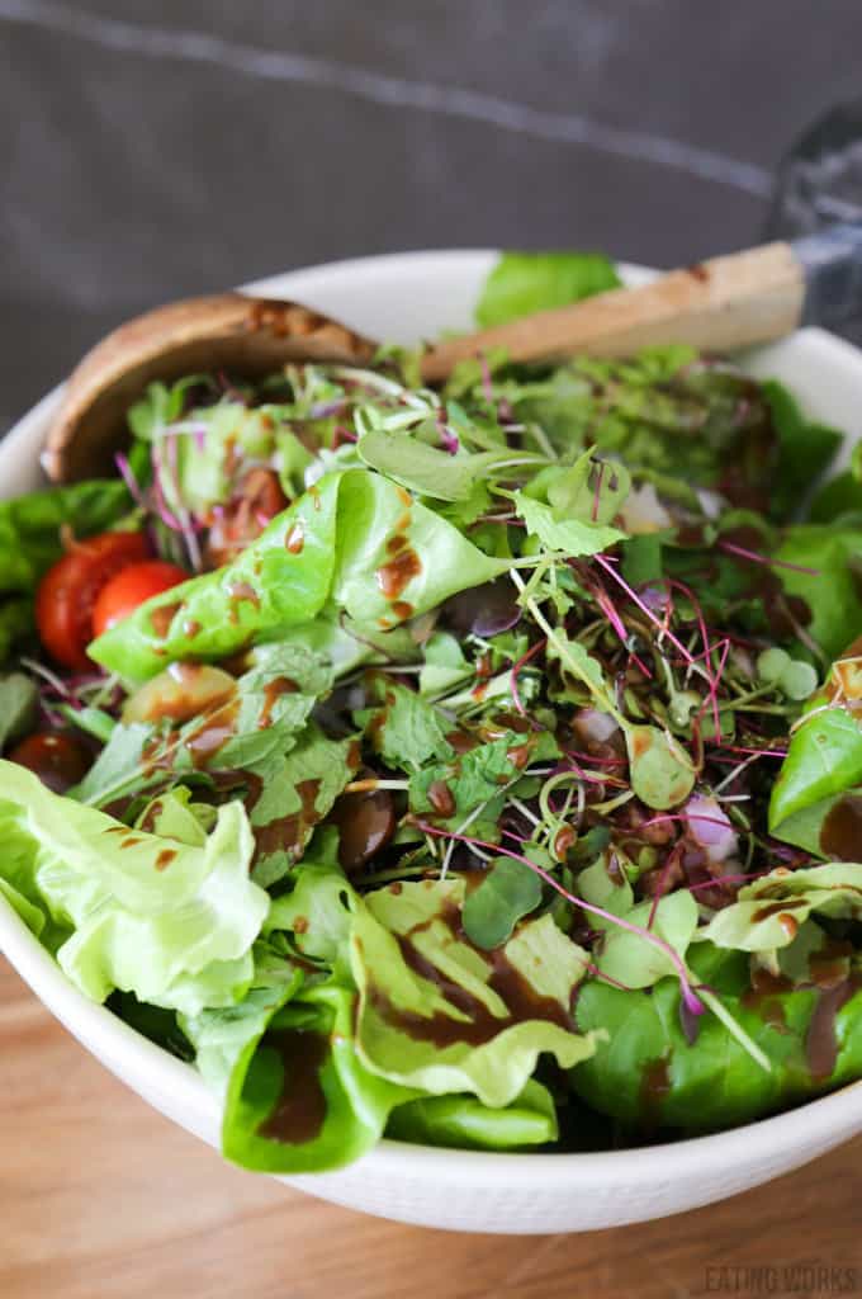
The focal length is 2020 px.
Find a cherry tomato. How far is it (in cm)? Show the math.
Position in the image: (81, 593)
Endpoints: (48, 652), (115, 533)
Size in pixels = sqrt((115 - 48)^2 + (652 - 533)^2) = 137 px
Physical size: about 3.0 cm
Distance = focal length * physical size / size in pixels = 2020 * 3.0 / 137 = 44.2 cm
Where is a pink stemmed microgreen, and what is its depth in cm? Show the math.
Position in the image: (585, 907)
Endpoints: (421, 821), (704, 1009)
Size in pixels = sqrt((704 - 421)^2 + (1009 - 821)^2) = 340 px
Physical size: about 6.1 cm
Distance = focal length * physical size / size in pixels = 2020 * 6.1 / 340 = 36.2 cm
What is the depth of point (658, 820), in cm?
38.0
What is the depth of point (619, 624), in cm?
38.9
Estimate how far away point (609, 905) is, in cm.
37.4
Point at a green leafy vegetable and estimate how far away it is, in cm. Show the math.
Position in the image: (304, 576)
Endpoints: (90, 650), (455, 529)
Size in pixels = sqrt((455 - 90)^2 + (650 - 529)^2) = 385 px
Physical size: about 7.3 cm
Distance = focal length * physical size / size in pixels = 2020 * 7.3 / 385 = 38.3 cm
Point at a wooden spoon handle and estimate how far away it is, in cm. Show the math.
Position in the image: (653, 316)
Endpoints: (422, 360), (804, 284)
Size in pixels = sqrt((804 - 422)^2 + (360 - 284)^2) = 389 px
Physical size: about 9.2 cm
Distance = focal length * physical size / size in pixels = 2020 * 9.2 / 389 = 47.8 cm
